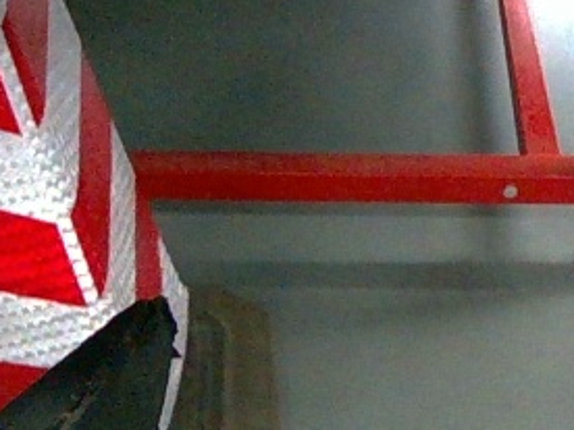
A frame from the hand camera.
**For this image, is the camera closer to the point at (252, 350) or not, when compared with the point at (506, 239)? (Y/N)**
Y

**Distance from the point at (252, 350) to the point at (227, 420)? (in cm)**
9 cm

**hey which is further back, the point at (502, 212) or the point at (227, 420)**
the point at (502, 212)

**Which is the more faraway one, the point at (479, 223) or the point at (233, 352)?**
the point at (479, 223)

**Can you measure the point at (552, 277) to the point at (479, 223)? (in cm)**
12 cm

